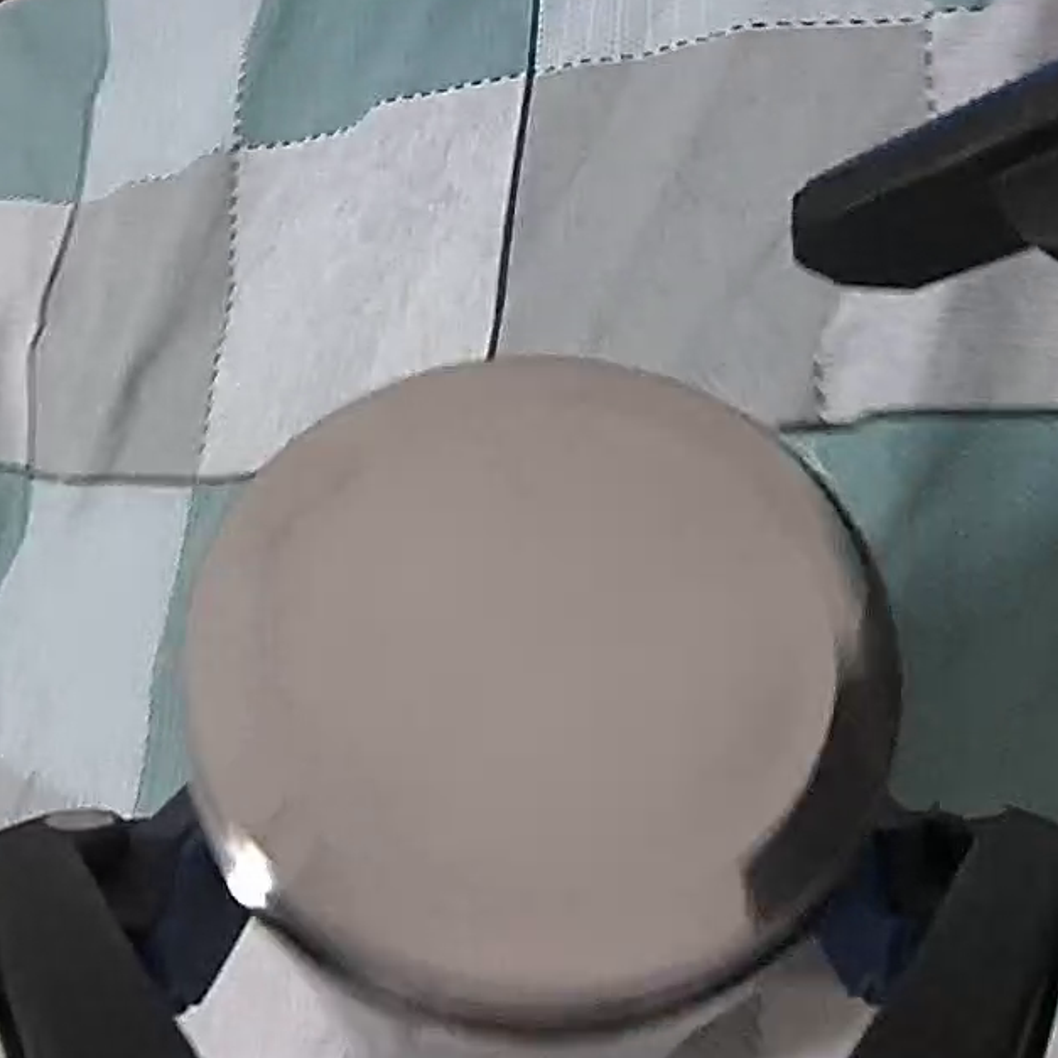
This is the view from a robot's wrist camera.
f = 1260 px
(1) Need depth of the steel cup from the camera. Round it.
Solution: Roughly 4 in
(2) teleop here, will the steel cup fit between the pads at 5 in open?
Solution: Yes
